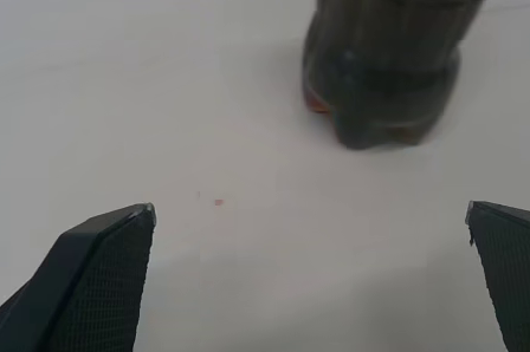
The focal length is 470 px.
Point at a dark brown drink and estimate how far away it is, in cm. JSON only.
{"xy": [398, 6], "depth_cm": 14.2}
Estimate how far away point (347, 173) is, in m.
0.172
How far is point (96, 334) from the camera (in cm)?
7.0
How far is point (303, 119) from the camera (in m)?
0.190
